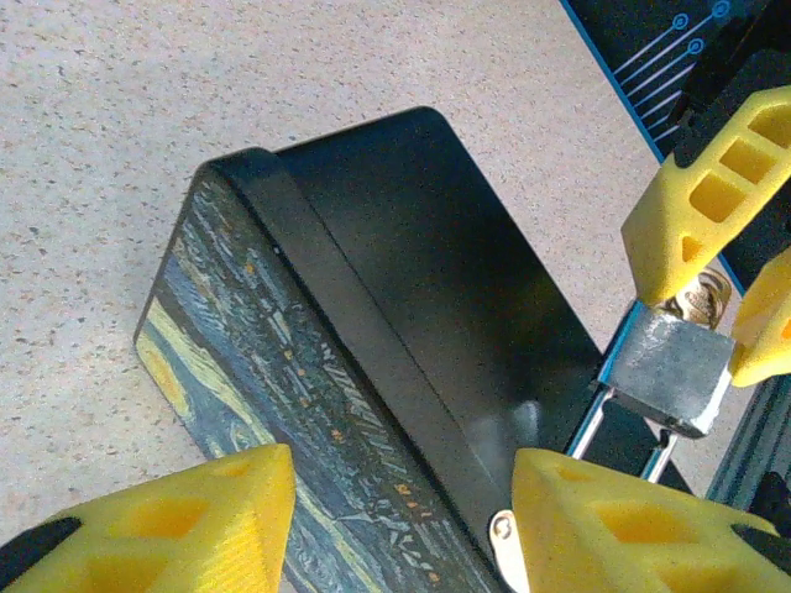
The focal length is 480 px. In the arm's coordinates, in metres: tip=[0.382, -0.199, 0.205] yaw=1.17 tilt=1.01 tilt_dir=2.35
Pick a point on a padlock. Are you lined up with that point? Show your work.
Padlock: pixel (674, 372)
Spot straight below the gripper: (207, 494)
Gap right in the picture ≈ 0.071 m
Gap up in the picture ≈ 0.027 m
Picture right, in the arm's axes = (cos(yaw), sin(yaw)) = (cos(1.17), sin(1.17)) = (0.390, 0.921)
Picture up, in the arm's axes = (-sin(yaw), cos(yaw)) = (-0.921, 0.390)
Move = gap right · picture right + gap up · picture up = 0.071 · (0.390, 0.921) + 0.027 · (-0.921, 0.390) = (0.003, 0.076) m
Target = tip + move = (0.382, -0.199) + (0.003, 0.076) = (0.385, -0.123) m
Length of the move = √(0.003² + 0.076²) = 0.076 m
Lined up (within 0.02 m)? 0.076 ≥ 0.02, so no
